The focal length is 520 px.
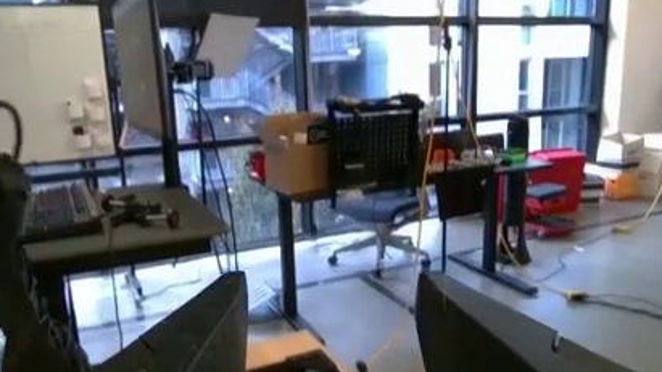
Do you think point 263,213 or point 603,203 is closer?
point 263,213

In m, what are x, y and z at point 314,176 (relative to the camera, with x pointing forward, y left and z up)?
(2.471, 0.081, 0.045)

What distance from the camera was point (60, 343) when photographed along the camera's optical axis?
56.8 centimetres

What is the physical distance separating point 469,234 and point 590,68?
2348 millimetres

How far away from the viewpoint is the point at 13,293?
488 millimetres

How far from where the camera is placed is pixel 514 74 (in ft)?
16.035

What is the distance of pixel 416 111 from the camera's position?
2546 mm

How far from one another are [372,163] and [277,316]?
105.3cm

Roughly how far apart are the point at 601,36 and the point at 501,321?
19.310 ft

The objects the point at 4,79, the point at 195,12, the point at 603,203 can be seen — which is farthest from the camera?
the point at 603,203

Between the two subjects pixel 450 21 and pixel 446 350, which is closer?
pixel 446 350

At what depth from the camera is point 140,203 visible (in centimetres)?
120.9

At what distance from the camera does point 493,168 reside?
2.978 metres

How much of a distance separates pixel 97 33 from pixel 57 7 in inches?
9.47

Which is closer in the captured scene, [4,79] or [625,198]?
[4,79]

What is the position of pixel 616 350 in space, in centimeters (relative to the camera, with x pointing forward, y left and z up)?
(254.1, -134.4, -78.0)

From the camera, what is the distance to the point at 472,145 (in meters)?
3.332

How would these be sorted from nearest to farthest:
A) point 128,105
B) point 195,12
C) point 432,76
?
point 128,105 < point 195,12 < point 432,76

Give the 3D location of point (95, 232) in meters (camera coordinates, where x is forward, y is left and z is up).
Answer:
(1.046, 0.490, -0.097)

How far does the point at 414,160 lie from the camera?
260.4 centimetres

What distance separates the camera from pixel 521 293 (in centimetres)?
320.7

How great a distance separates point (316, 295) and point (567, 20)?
3.593m

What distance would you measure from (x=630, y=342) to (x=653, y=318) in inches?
13.92
